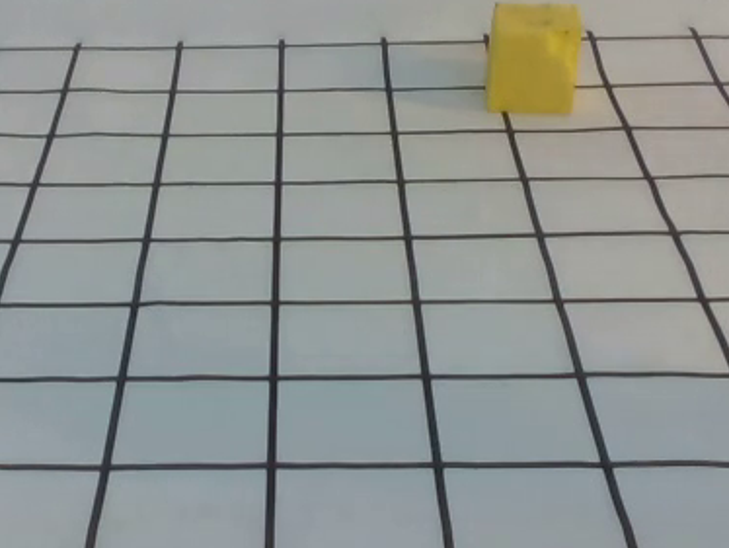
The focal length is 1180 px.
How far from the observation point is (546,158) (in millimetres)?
566

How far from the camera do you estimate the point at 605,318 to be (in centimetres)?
47.0

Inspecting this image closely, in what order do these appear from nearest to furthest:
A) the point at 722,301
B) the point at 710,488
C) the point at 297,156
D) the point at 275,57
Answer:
1. the point at 710,488
2. the point at 722,301
3. the point at 297,156
4. the point at 275,57

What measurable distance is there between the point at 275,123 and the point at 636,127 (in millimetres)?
175

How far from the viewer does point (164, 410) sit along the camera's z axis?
1.372 ft

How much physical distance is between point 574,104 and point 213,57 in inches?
7.52

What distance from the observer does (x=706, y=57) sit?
2.149 feet

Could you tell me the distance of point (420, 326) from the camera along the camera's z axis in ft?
1.520

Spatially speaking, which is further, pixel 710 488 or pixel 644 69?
pixel 644 69

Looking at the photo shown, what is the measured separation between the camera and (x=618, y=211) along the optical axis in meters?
0.532

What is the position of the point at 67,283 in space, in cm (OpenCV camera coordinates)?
(-12.0, 0.4, 47.6)

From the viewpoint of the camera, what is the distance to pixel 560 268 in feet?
1.627

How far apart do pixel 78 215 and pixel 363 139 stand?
14.4 centimetres

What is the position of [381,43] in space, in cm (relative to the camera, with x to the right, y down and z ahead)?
(0.9, -12.5, 65.9)

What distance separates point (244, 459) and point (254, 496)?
18 mm

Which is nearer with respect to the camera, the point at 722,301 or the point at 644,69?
the point at 722,301

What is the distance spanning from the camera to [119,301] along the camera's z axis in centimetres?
46.8

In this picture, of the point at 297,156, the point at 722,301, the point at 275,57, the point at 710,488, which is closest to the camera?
the point at 710,488

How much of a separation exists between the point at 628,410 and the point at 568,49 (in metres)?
0.215

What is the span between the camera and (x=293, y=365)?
441 millimetres

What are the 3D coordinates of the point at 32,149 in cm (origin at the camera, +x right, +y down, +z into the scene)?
(-15.8, -5.9, 56.2)

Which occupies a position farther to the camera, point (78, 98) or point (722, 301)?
point (78, 98)

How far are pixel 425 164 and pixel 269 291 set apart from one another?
0.121m
